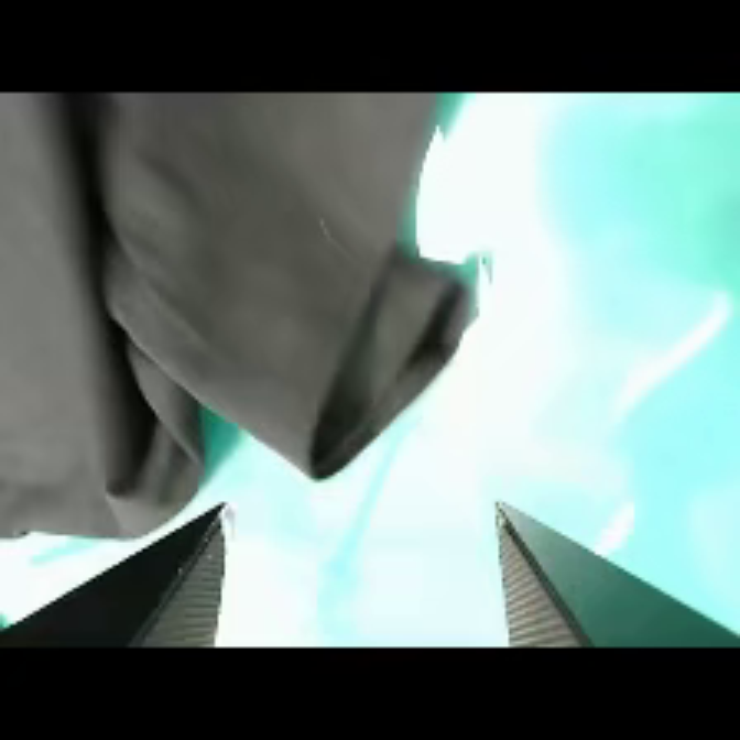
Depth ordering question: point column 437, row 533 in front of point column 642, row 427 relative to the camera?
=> No
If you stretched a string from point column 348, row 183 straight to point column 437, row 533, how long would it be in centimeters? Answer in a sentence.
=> distance from point column 348, row 183 to point column 437, row 533 is roughly 12.6 centimeters
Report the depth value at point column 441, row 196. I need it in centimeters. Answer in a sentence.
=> The depth at point column 441, row 196 is 20.5 centimeters.
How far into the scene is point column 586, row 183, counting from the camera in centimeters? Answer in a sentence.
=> Point column 586, row 183 appears at a camera distance of 18.8 centimeters.
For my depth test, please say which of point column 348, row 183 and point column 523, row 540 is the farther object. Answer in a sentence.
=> Comparing point column 348, row 183 with point column 523, row 540, the object at greater depth is point column 348, row 183.
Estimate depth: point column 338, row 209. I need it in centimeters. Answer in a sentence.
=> Measured from the camera, point column 338, row 209 is 21.9 centimeters away.
